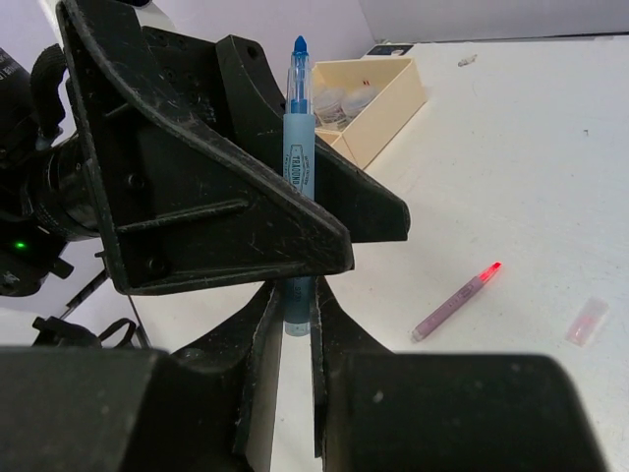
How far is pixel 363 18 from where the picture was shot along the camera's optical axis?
825 millimetres

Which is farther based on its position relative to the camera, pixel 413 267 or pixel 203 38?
pixel 203 38

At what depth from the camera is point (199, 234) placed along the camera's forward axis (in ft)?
0.44

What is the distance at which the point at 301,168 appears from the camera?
0.437 ft

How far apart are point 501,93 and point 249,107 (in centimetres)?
48.1

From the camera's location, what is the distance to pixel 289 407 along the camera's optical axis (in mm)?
374

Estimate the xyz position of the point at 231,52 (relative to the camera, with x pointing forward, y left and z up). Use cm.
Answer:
(16.8, 3.7, 8.3)

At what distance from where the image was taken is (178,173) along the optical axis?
0.13m

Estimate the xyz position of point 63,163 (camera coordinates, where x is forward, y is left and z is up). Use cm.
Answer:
(18.0, 11.9, 3.7)

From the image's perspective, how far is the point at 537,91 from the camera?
49.4 cm

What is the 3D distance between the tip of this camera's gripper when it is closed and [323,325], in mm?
56

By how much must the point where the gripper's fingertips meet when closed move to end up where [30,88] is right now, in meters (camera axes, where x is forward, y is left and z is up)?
(0.026, 0.125, 0.087)

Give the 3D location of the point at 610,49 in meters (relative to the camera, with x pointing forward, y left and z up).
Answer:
(0.480, -0.372, 0.242)

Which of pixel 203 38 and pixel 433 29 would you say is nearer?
pixel 203 38

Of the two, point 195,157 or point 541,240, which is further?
point 541,240

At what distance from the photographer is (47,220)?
0.20 meters

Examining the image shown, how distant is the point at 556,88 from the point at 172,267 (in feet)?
1.75

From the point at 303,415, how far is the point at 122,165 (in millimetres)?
303

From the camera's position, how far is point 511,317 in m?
0.33

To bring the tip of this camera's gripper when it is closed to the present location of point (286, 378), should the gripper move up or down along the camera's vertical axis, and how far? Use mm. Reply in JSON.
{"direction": "down", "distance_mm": 124}

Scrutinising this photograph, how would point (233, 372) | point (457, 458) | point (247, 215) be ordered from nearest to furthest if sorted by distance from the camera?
point (457, 458)
point (233, 372)
point (247, 215)

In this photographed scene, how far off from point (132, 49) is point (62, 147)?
3.58 inches

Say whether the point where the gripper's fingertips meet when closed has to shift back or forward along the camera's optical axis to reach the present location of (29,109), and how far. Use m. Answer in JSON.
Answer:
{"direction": "forward", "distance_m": 0.028}

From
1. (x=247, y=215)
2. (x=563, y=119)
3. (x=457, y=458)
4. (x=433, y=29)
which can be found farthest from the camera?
(x=433, y=29)

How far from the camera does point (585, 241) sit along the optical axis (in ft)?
1.12

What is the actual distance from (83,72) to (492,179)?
1.372ft

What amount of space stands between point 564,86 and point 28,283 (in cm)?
58.9
